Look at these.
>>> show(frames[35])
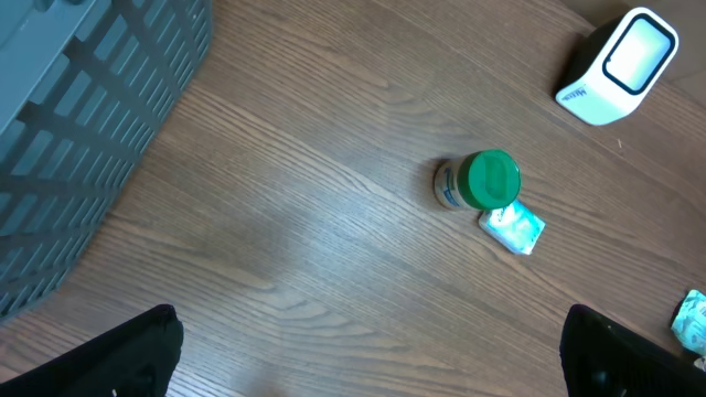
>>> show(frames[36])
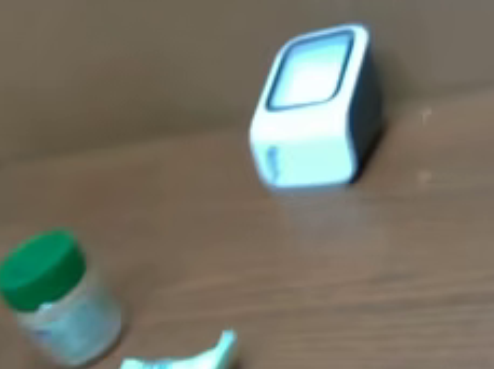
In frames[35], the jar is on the right.
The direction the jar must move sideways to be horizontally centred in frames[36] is right.
